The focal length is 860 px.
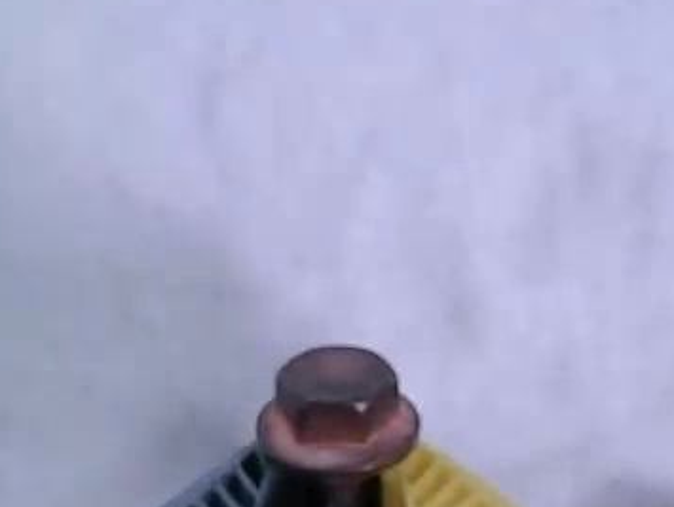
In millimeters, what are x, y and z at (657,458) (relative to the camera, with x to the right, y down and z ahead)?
(56, 36, 146)

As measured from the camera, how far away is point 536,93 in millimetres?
147

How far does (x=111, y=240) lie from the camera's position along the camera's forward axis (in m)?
0.149

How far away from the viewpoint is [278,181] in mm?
148

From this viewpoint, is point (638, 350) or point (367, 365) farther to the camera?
point (638, 350)

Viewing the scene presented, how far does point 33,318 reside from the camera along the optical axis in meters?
0.149

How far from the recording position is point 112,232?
149 mm

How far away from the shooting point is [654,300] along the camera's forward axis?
0.480 ft

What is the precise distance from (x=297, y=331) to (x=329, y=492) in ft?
0.144

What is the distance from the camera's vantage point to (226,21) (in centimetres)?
14.8

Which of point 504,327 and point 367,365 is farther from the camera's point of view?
point 504,327

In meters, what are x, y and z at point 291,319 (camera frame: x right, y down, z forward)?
(-0.008, 0.011, 0.148)

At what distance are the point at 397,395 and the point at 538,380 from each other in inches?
1.82

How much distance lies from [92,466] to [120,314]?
2.7 centimetres

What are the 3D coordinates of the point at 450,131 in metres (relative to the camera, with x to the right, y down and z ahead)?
(0.020, -0.021, 0.147)

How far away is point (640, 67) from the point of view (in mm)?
147

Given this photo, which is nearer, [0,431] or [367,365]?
[367,365]

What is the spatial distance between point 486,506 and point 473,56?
3.13 inches

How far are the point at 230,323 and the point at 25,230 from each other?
3.8cm

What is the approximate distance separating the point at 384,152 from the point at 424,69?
0.051 ft

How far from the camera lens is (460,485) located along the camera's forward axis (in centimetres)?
10.5
